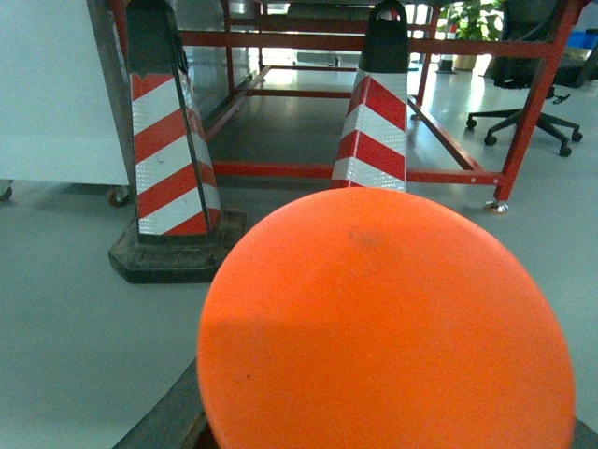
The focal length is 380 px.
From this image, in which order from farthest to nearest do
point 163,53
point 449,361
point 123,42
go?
point 123,42 → point 163,53 → point 449,361

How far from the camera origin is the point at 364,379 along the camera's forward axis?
0.067m

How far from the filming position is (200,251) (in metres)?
1.017

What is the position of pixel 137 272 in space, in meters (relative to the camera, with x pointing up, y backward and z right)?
(-0.105, -0.974, -0.434)

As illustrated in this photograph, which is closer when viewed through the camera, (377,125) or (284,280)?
(284,280)

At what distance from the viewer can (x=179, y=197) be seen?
968 millimetres

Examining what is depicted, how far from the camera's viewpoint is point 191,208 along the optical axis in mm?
984

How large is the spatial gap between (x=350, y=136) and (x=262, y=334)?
3.106 ft

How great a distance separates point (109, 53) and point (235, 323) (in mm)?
1305

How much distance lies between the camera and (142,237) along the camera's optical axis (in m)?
1.007

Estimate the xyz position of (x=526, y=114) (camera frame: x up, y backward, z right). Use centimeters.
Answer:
(38.3, -121.6, 71.9)

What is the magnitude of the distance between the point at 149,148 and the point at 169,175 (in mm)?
79

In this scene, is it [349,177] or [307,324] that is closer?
[307,324]

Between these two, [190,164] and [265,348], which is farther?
[190,164]

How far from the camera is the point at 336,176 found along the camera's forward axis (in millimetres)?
1058

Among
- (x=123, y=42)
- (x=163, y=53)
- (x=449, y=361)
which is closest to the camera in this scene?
(x=449, y=361)

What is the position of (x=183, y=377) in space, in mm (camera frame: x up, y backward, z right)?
(-33, -86, -28)

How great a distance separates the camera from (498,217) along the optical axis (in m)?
1.370

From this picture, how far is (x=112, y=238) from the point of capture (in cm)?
119.3

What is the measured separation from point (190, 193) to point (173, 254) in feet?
0.572

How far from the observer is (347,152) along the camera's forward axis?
99.1cm

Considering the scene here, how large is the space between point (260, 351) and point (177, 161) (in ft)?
3.059
